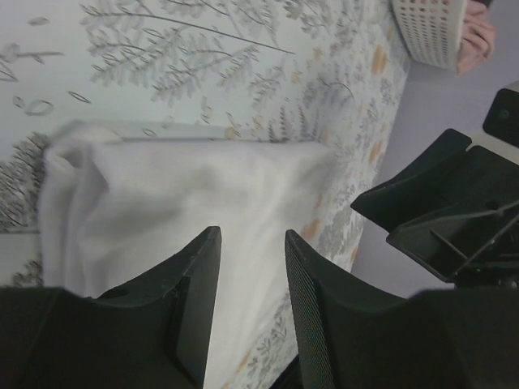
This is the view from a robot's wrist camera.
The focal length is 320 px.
Question: Does the hand's line of travel pass the white cloth at (123, 204) at a distance of 0.039 m or less?
Answer: no

